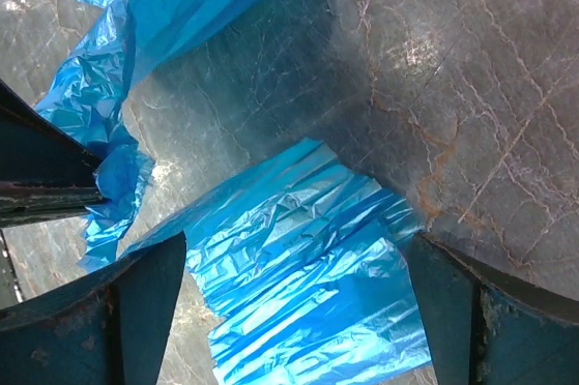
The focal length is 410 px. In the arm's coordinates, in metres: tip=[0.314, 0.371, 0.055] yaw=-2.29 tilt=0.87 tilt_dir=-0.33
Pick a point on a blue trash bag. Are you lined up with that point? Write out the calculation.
Blue trash bag: pixel (296, 241)
Where the gripper would land if lowered straight down: (323, 225)
Offset right in the image ≈ -0.012 m
Offset up in the image ≈ -0.008 m
Image right, in the arm's axes = (cos(yaw), sin(yaw)) = (cos(-2.29), sin(-2.29)) = (-0.659, -0.752)
Image up, in the arm's axes = (-sin(yaw), cos(yaw)) = (0.752, -0.659)
Move = offset right * image right + offset up * image up = -0.012 * (-0.659, -0.752) + (-0.008) * (0.752, -0.659) = (0.002, 0.014) m
Goal = tip + move = (0.314, 0.371) + (0.002, 0.014) = (0.316, 0.385) m
Distance to move = sqrt(0.002^2 + 0.014^2) = 0.014 m
Lined up (within 0.02 m)? 0.014 < 0.02, so yes
